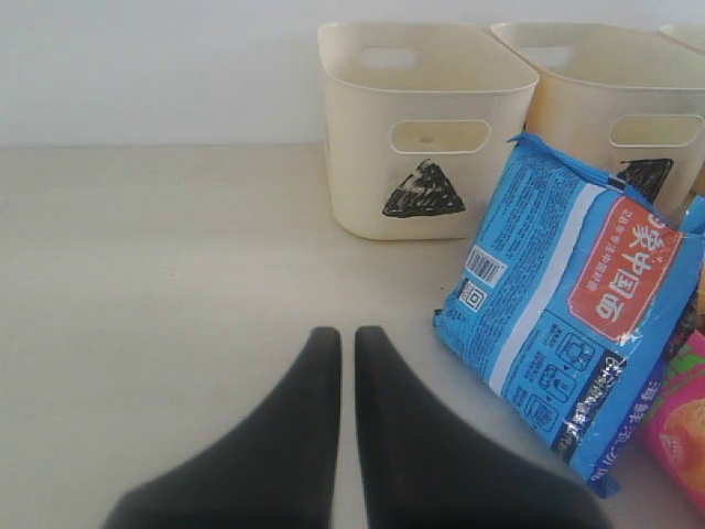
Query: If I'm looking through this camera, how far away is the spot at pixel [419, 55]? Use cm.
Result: roughly 64 cm
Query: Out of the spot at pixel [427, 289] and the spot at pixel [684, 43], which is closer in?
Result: the spot at pixel [427, 289]
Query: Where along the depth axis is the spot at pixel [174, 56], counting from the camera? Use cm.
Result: roughly 61 cm
